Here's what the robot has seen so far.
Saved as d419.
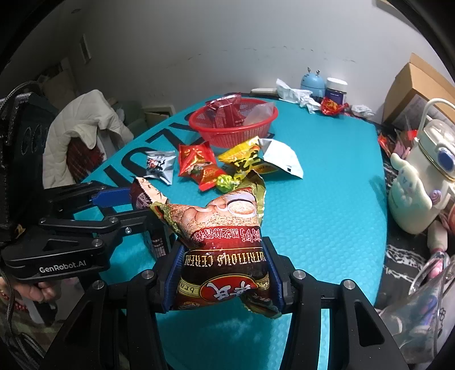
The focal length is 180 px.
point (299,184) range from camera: 243 millimeters.
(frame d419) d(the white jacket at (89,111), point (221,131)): 740 millimeters.
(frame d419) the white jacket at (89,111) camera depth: 563 millimeters.
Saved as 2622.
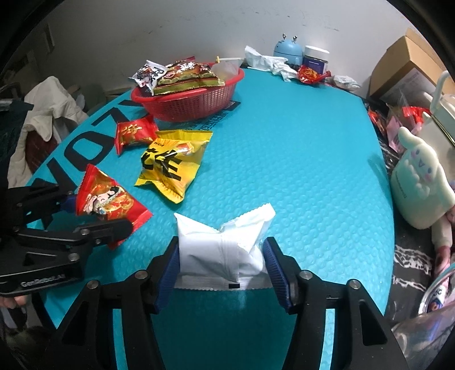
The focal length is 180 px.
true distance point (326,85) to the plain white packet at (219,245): 456 millimeters.
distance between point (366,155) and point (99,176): 309 millimeters.
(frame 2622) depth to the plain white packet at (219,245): 100 millimeters.
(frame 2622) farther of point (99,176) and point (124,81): Point (124,81).
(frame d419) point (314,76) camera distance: 393 millimeters.
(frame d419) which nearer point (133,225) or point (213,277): Point (213,277).
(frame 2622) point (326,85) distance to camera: 323 millimeters.
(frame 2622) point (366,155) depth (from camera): 170 millimeters.
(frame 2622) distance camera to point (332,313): 86 millimeters.
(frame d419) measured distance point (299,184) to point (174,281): 223 millimeters.
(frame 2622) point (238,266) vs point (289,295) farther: Point (238,266).
